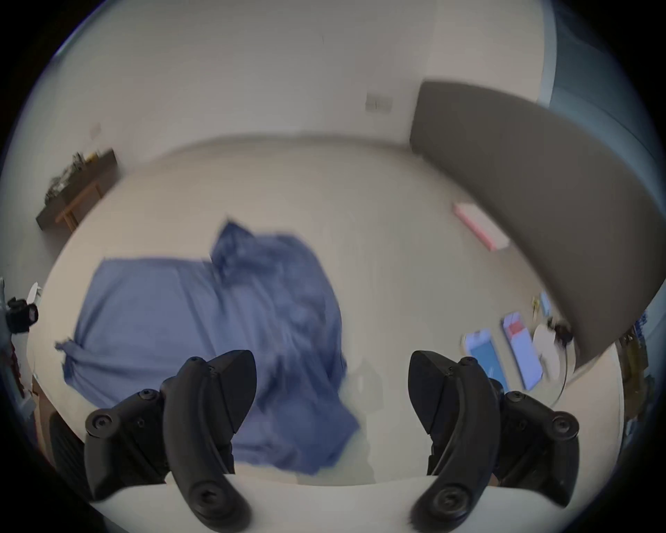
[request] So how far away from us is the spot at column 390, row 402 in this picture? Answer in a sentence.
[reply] From the viewpoint of this photo, the spot at column 390, row 402 is 22.3cm away.
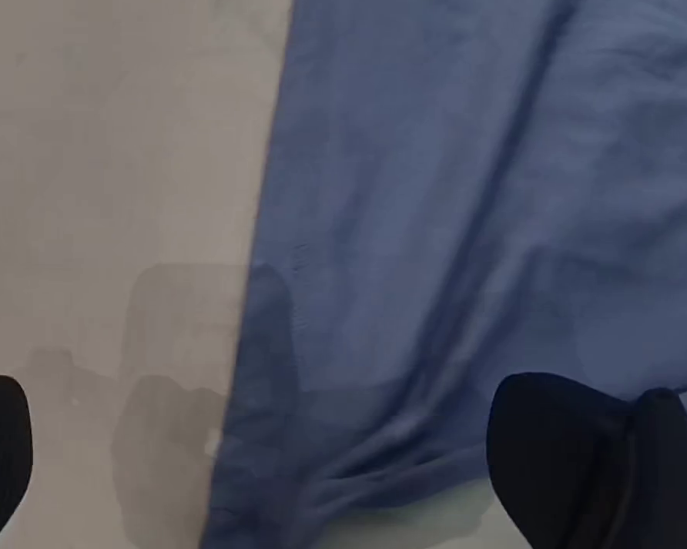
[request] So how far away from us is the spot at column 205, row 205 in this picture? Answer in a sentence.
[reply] From the viewpoint of this photo, the spot at column 205, row 205 is 14.6cm away.
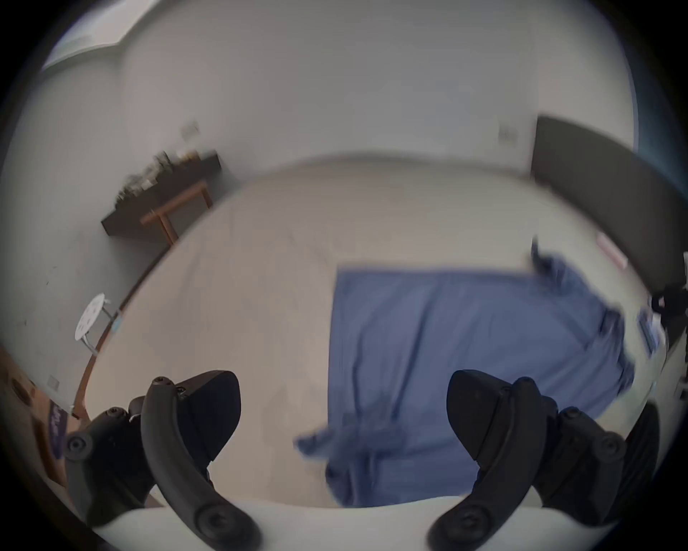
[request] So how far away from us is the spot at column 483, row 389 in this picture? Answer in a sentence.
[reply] From the viewpoint of this photo, the spot at column 483, row 389 is 6.0cm away.
